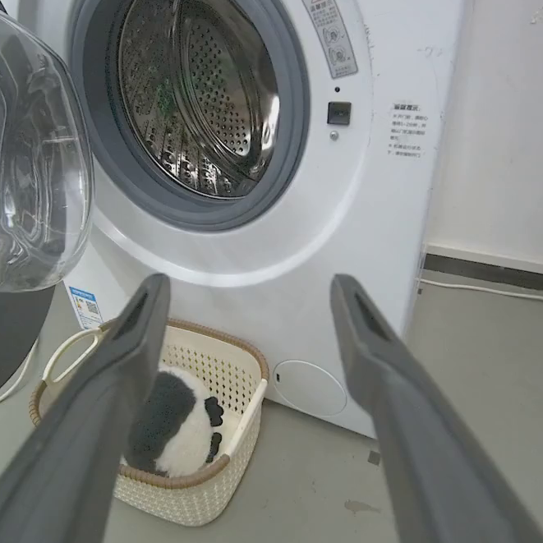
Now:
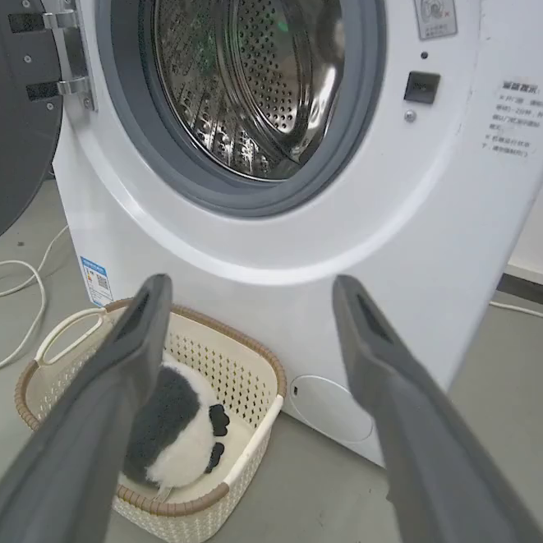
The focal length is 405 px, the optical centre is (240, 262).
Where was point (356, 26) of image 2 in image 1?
[283, 71]
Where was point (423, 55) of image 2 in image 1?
[336, 89]
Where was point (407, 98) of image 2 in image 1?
[329, 122]
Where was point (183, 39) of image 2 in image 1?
[143, 84]
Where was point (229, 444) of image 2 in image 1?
[225, 433]
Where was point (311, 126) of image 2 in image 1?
[265, 146]
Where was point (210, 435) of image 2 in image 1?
[208, 426]
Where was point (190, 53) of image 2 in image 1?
[150, 95]
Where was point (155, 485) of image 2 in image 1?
[164, 475]
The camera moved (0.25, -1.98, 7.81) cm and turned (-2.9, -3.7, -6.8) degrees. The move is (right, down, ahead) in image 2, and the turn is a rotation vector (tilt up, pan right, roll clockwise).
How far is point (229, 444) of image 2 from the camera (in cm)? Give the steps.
Same point in image 1: (225, 433)
Lens distortion: small
Without the rotation = (225, 433) rotated by (2.9, 3.7, 6.8) degrees = (233, 408)
Disparity in y = 408 − 444 = -36 px
Pixels from centre = 408 − 262 = 146 px
Depth = (focal length × move down − pixels from centre × move ahead) ÷ disparity = (405 × (-1.98) − 146 × 7.81) ÷ (-36) = (-801.9 − 1140.26) ÷ (-36) = -1942.16 ÷ (-36) = 53.9 cm
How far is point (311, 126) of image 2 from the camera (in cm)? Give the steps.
Same point in image 1: (265, 146)
Lens distortion: small
Without the rotation = (265, 146) rotated by (2.9, 3.7, 6.8) degrees = (307, 128)
Disparity in x = 307 − 311 = -4 px, too small to triangulate
Estimated depth ≈ 73.8 cm
